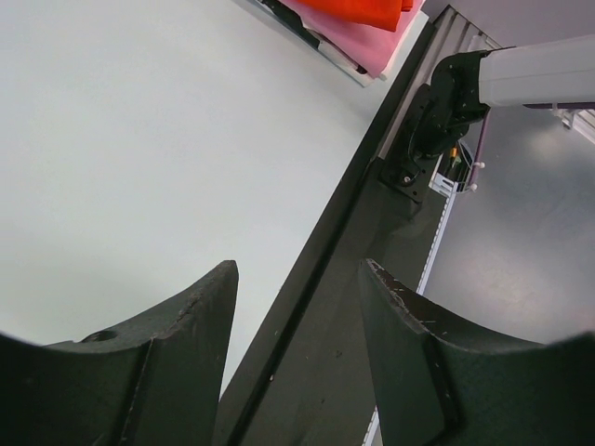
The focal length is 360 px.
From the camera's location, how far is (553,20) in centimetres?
60.8

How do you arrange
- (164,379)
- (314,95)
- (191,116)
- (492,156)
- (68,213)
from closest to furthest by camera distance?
(164,379), (68,213), (191,116), (314,95), (492,156)

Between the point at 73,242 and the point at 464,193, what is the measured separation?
0.50m

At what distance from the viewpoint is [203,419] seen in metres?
0.10

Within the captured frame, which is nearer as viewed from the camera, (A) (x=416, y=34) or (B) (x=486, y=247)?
(B) (x=486, y=247)

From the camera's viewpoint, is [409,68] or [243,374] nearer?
[243,374]

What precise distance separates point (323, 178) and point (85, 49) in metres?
0.31

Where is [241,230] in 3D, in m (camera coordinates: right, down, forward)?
(-0.066, 0.005, 0.403)

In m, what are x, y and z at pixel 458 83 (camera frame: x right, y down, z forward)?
(0.179, -0.162, 0.409)

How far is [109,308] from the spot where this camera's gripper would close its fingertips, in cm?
26.3

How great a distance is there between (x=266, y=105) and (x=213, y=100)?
0.07 metres

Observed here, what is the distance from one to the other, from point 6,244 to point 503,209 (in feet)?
2.02

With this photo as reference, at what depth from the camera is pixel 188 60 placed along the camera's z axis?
0.44 metres

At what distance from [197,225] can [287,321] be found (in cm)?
14.2

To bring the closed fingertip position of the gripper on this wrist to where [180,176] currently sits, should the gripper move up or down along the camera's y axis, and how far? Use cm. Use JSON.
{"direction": "up", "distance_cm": 7.2}

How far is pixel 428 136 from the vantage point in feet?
1.56

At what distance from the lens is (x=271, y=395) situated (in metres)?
0.36

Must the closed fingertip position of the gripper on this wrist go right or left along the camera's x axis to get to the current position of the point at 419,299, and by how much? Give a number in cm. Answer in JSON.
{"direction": "right", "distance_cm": 3.5}

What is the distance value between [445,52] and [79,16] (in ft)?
1.80

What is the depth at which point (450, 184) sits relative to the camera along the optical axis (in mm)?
528

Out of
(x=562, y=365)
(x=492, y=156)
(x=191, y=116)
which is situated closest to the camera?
(x=562, y=365)

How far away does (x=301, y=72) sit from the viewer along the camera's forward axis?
499 millimetres

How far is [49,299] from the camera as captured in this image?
32.2 centimetres

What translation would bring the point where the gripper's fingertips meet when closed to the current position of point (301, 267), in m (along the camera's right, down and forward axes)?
(0.003, 0.029, 0.268)

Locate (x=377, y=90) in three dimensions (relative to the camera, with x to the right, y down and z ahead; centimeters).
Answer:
(11.5, -20.2, 54.0)

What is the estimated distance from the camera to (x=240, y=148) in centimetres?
43.2

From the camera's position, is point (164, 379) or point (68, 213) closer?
point (164, 379)
